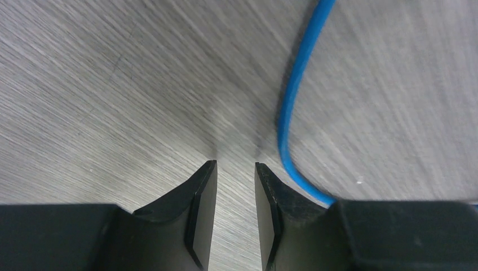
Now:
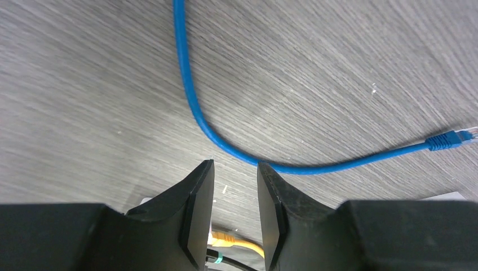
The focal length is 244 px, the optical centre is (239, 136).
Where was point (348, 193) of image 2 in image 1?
hidden
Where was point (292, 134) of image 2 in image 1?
hidden
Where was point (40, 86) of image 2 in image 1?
[7, 114]
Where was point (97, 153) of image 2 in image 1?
[62, 183]
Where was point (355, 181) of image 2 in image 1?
hidden
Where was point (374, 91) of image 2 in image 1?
[359, 183]
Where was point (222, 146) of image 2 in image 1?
hidden
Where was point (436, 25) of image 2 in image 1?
[433, 144]
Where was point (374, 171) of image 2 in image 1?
hidden
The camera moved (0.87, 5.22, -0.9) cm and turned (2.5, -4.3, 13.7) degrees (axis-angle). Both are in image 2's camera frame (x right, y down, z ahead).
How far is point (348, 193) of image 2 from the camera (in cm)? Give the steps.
In image 1: hidden, so can't triangulate
Depth ≈ 25.1 cm
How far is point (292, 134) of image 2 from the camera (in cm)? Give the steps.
In image 1: hidden, so can't triangulate
Depth ≈ 19.4 cm
